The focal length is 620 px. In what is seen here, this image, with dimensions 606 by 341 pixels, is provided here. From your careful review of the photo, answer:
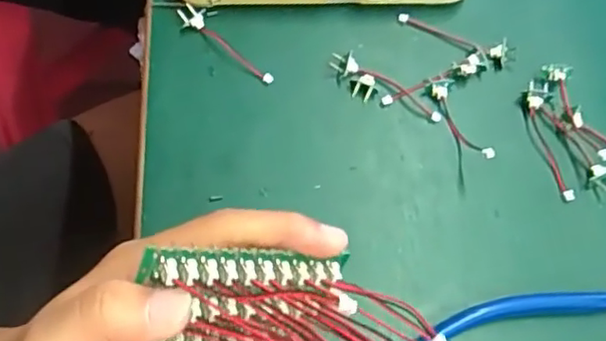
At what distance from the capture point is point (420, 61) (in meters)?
0.378

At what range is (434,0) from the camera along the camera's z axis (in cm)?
39.0

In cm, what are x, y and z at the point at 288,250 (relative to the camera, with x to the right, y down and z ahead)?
(-0.6, 2.9, 22.1)

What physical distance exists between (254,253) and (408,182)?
0.475ft

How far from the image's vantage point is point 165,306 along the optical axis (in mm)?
187

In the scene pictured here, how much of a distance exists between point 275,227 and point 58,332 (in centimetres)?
8.3

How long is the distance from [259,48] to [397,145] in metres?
0.093

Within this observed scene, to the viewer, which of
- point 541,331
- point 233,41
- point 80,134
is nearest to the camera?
point 541,331

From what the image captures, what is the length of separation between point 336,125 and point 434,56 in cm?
7.3

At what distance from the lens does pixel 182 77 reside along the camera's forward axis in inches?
13.70

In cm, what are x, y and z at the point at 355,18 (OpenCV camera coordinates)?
(2.6, -8.5, 38.2)

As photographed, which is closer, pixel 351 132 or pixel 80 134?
pixel 351 132

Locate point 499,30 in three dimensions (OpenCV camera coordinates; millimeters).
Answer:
(108, -79, 402)

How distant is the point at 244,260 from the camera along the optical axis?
21.3cm

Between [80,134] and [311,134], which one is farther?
[80,134]

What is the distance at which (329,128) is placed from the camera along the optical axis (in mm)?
352

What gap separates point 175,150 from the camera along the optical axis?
32.7 centimetres

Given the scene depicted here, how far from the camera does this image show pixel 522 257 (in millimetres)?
333

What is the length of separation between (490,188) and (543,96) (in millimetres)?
62

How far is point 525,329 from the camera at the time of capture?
1.057ft

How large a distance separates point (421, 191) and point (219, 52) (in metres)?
0.135

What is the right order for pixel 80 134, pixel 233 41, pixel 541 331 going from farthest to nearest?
pixel 80 134
pixel 233 41
pixel 541 331
